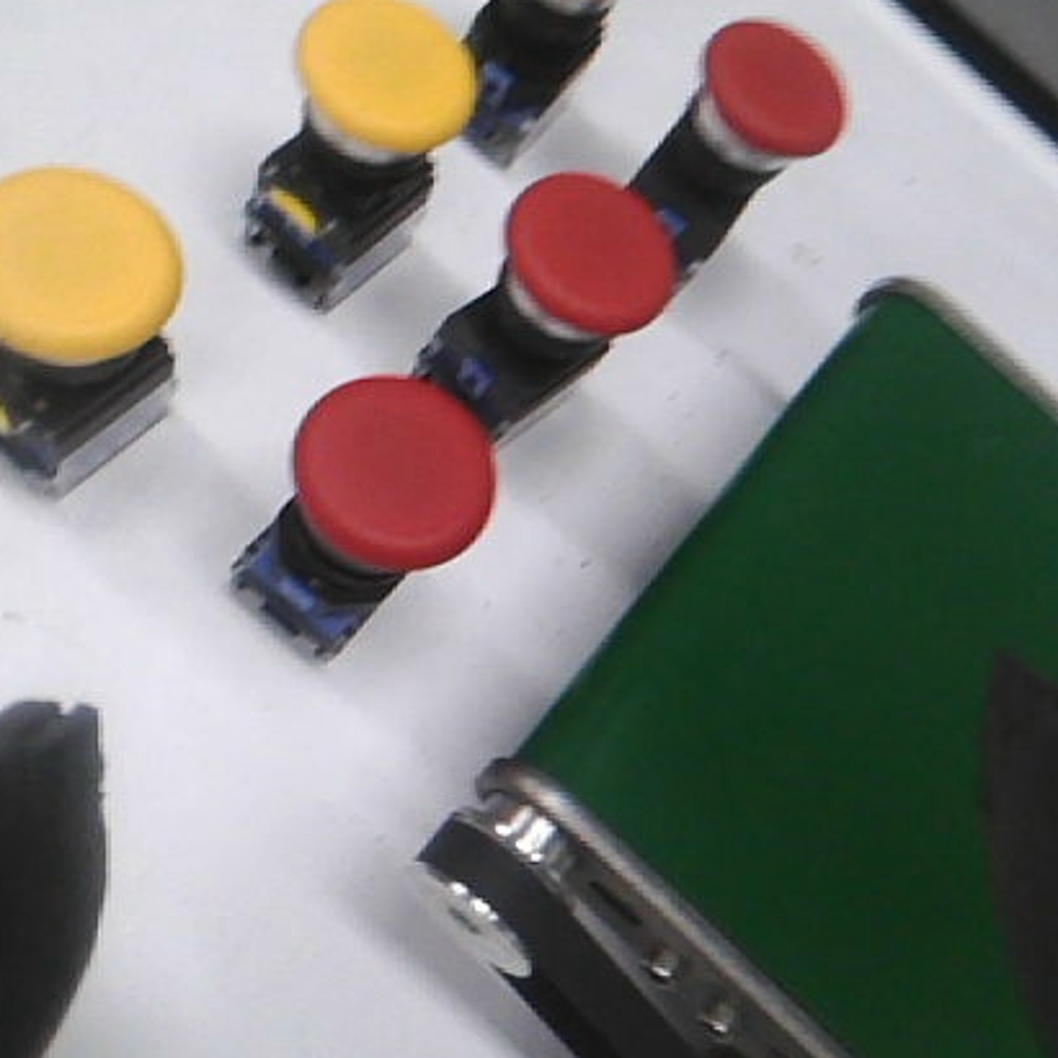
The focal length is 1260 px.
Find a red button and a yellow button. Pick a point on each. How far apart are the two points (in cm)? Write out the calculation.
Red button: pixel (393, 460), depth ≈ 23.1 cm
Yellow button: pixel (65, 259), depth ≈ 22.2 cm
Offset in the image plane ≈ 6.6 cm
Depth offset = 23.1 − 22.2 = 0.9 cm
Total distance = √(offset in the image plane² + depth offset²) = √(6.6² + 0.9²) = 6.7 cm
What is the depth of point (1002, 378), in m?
0.295
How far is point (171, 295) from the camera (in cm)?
22.9
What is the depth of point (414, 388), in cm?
23.8
